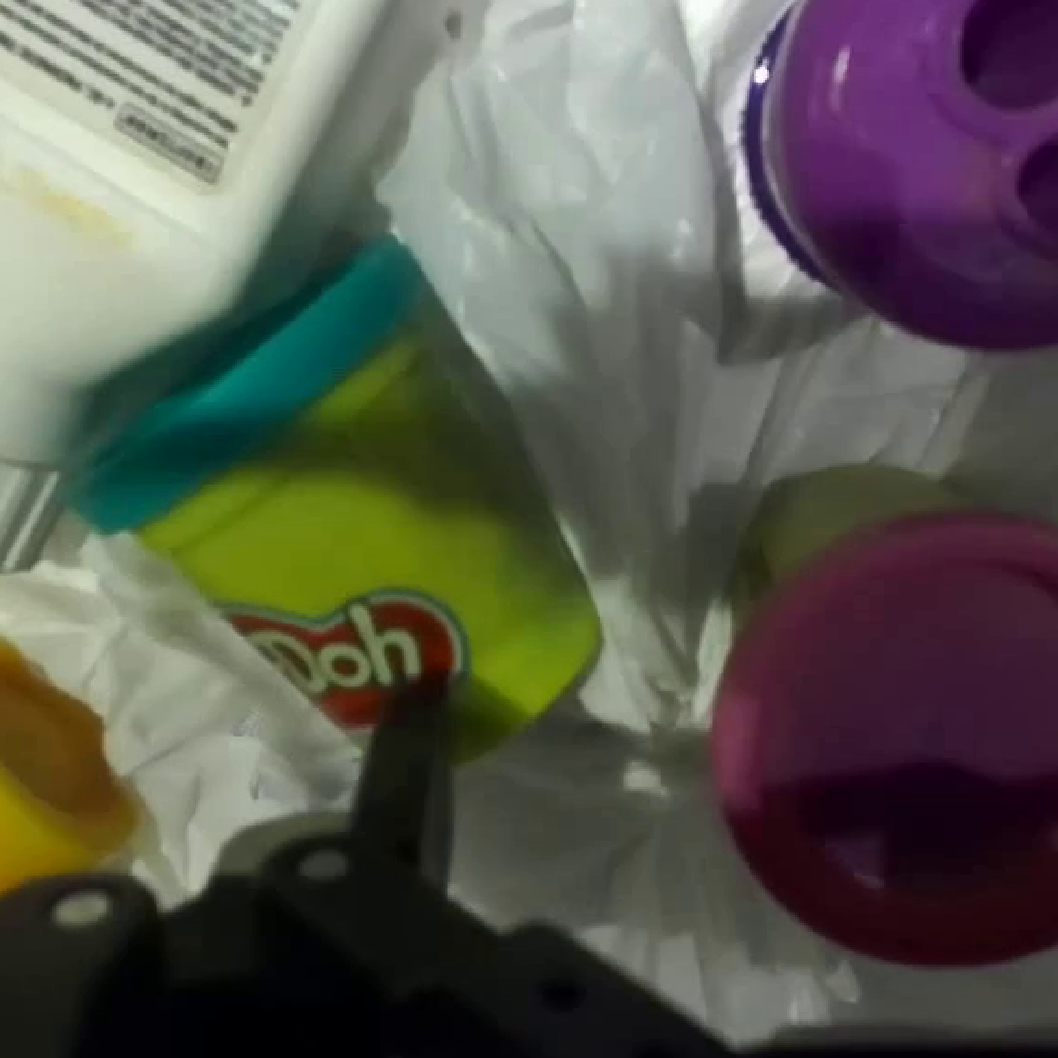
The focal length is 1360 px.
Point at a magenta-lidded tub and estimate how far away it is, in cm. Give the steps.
Position in the image: (966, 738)
Opposite edges: (960, 512), (960, 966)
Span in the image = 966 − 512 = 454 px
Physical span ≈ 5.1 cm
Distance from the camera = focal length × physical span ÷ span in the image = 1360 × 5.1 ÷ 454 = 15.3 cm
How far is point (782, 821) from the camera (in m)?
0.150
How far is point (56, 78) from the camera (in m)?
0.149
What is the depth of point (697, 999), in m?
0.203
